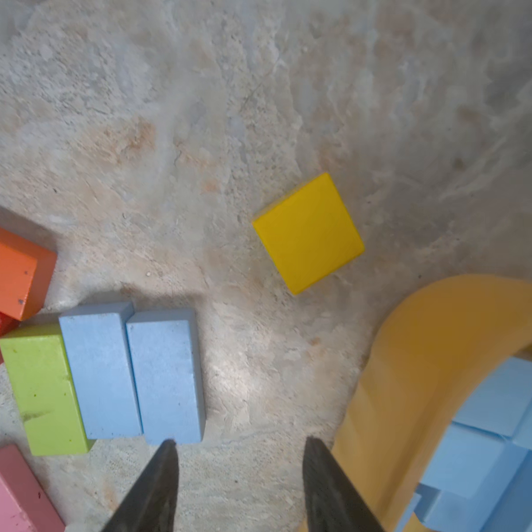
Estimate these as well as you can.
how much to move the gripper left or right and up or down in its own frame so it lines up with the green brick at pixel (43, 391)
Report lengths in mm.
The sideways and vertical offset from the gripper's axis to the green brick at pixel (43, 391) is 96 millimetres left and 21 millimetres down.
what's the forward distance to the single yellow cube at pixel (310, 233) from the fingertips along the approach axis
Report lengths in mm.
Along the tool axis, the single yellow cube at pixel (310, 233) sits beyond the tool tip by 39 millimetres.
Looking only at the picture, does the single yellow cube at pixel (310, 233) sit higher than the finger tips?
Yes.
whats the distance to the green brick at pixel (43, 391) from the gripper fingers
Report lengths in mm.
The green brick at pixel (43, 391) sits 107 millimetres from the gripper's fingertips.
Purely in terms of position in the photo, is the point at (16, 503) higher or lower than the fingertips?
The point at (16, 503) is lower in the photo.
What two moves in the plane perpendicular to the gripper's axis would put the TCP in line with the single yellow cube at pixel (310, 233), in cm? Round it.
In the end effector's frame, pointing the fingers straight at the single yellow cube at pixel (310, 233) calls for a shift of 2 centimetres right and 5 centimetres up.
